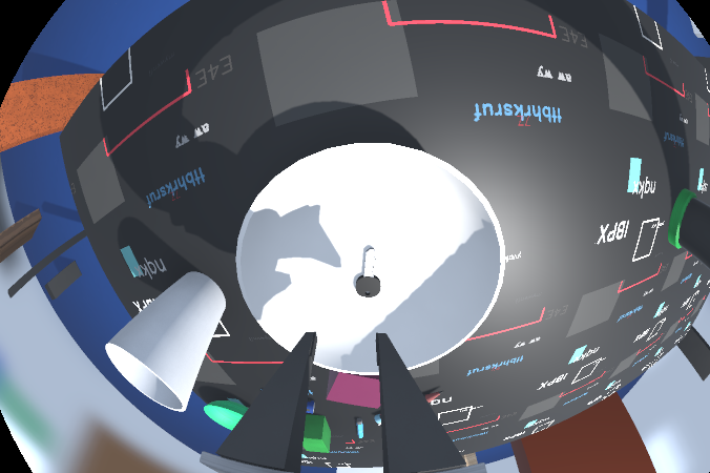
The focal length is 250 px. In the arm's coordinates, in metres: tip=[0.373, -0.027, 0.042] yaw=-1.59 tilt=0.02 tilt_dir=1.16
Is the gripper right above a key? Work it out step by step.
Key: pixel (369, 278)
Spot straight below the gripper: (350, 287)
Offset right in the picture ≈ 0.014 m
Offset up in the picture ≈ 0.012 m
Picture right, in the arm's axes = (cos(yaw), sin(yaw)) = (cos(-1.59), sin(-1.59)) = (-0.019, -1.000)
Picture up, in the arm's axes = (-sin(yaw), cos(yaw)) = (1.000, -0.019)
Move = offset right × picture right + offset up × picture up = 0.014 × (-0.019, -1.000) + 0.012 × (1.000, -0.019) = (0.012, -0.014) m
New position = tip + move = (0.373, -0.027) + (0.012, -0.014) = (0.385, -0.041) m
Distance to move = √(0.012² + (-0.014)²) = 0.018 m
Lined up (within 0.02 m)? 0.018 < 0.02, so yes
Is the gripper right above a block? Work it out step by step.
Block: pixel (316, 434)
Spot straight below the gripper: (350, 287)
Offset right in the picture ≈ -0.055 m
Offset up in the picture ≈ -0.245 m
Picture right, in the arm's axes = (cos(yaw), sin(yaw)) = (cos(-1.59), sin(-1.59)) = (-0.019, -1.000)
Picture up, in the arm's axes = (-sin(yaw), cos(yaw)) = (1.000, -0.019)
Move = offset right × picture right + offset up × picture up = -0.055 × (-0.019, -1.000) + (-0.245) × (1.000, -0.019) = (-0.244, 0.060) m
New position = tip + move = (0.373, -0.027) + (-0.244, 0.060) = (0.129, 0.033) m
Distance to move = √((-0.244)² + 0.060²) = 0.251 m
Lined up (within 0.02 m)? 0.251 ≥ 0.02, so no
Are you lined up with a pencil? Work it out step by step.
Pencil: pixel (359, 427)
Spot straight below the gripper: (350, 287)
Offset right in the picture ≈ 0.005 m
Offset up in the picture ≈ -0.267 m
Picture right, in the arm's axes = (cos(yaw), sin(yaw)) = (cos(-1.59), sin(-1.59)) = (-0.019, -1.000)
Picture up, in the arm's axes = (-sin(yaw), cos(yaw)) = (1.000, -0.019)
Move = offset right × picture right + offset up × picture up = 0.005 × (-0.019, -1.000) + (-0.267) × (1.000, -0.019) = (-0.267, 0.000) m
New position = tip + move = (0.373, -0.027) + (-0.267, 0.000) = (0.106, -0.027) m
Distance to move = √((-0.267)² + 0.000²) = 0.267 m
Lined up (within 0.02 m)? 0.267 ≥ 0.02, so no
